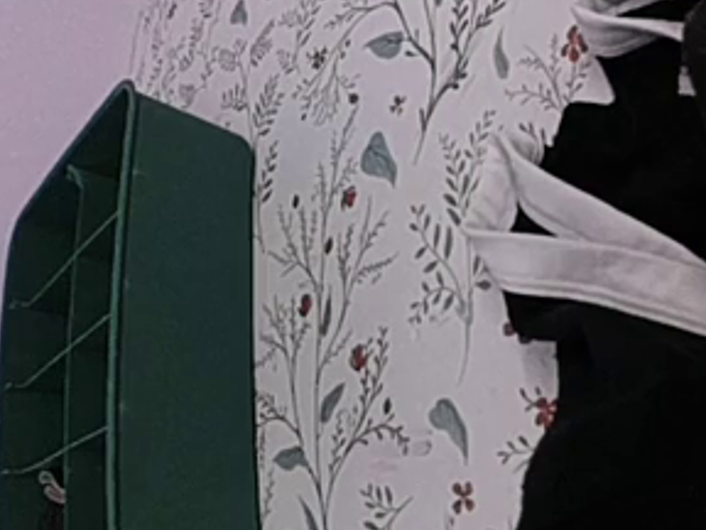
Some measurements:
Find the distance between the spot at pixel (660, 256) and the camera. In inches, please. Somewhere near 8.9 inches.
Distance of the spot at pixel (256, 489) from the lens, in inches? Roughly 15.9 inches.
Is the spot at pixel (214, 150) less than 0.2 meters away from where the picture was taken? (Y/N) N
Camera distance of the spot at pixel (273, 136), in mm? About 467 millimeters.
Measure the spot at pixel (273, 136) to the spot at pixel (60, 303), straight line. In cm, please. Straight line: 21.1 centimeters.
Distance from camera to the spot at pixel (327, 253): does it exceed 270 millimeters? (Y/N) Y
